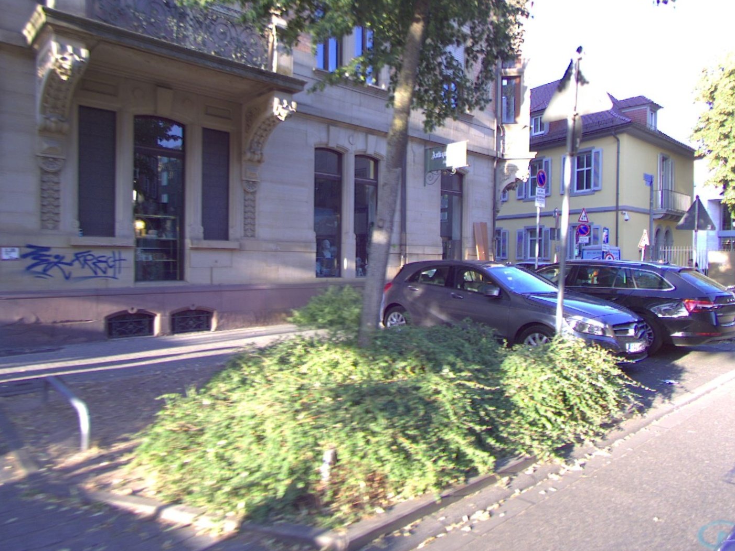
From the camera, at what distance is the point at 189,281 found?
9493 millimetres

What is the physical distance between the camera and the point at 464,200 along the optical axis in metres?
15.2

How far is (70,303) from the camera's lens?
8035 mm

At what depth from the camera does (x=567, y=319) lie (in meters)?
6.85

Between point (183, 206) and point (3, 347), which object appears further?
point (183, 206)

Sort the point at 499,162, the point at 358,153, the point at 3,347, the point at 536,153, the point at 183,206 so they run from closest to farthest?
1. the point at 3,347
2. the point at 183,206
3. the point at 358,153
4. the point at 499,162
5. the point at 536,153

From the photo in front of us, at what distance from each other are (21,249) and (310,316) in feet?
17.0

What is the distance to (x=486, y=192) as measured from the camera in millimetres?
15699

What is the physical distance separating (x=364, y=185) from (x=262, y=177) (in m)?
4.91

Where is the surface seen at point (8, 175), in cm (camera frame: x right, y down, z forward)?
(-536, -143, 745)

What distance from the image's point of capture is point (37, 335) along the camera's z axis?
774 centimetres

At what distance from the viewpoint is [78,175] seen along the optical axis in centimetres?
822

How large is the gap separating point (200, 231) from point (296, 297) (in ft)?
7.43

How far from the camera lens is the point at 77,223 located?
8.16m

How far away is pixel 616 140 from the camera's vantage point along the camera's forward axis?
26620mm

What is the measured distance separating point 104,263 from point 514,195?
89.7 feet

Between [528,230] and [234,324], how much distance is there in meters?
24.7

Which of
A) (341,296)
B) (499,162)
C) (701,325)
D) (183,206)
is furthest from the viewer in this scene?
(499,162)

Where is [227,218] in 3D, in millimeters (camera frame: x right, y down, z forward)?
(-2769, -1087, 10121)

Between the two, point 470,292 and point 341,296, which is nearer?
point 470,292

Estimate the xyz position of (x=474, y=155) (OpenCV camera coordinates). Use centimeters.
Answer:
(307, -333, 1522)

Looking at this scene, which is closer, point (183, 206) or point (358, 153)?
point (183, 206)

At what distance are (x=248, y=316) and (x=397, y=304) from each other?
10.2 ft
